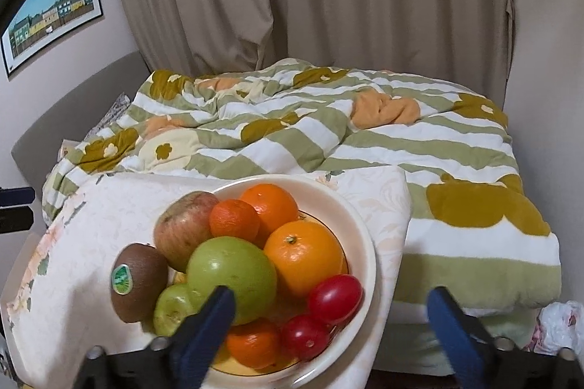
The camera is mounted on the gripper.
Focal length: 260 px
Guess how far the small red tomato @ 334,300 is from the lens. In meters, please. 0.144 m
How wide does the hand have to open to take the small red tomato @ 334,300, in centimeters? 3.5 cm
